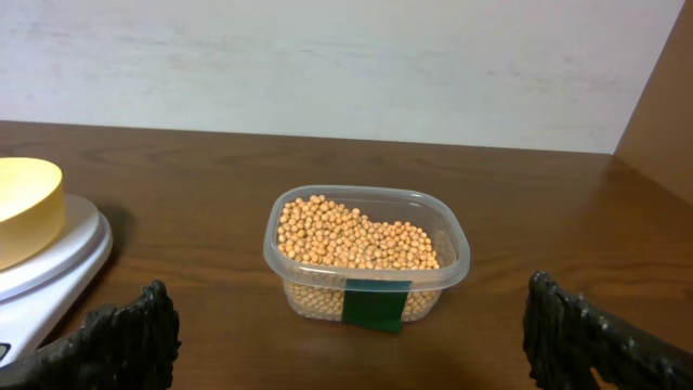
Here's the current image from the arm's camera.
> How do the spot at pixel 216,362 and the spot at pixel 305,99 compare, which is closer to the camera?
the spot at pixel 216,362
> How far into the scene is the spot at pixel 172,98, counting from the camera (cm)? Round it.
57 cm
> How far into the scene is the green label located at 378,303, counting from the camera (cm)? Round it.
27 cm
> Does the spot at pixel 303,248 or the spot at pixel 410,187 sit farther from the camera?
the spot at pixel 410,187
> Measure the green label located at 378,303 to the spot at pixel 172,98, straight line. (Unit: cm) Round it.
49 cm
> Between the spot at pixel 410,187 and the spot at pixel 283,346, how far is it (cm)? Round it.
29 cm
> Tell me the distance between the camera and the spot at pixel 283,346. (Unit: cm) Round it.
27 cm
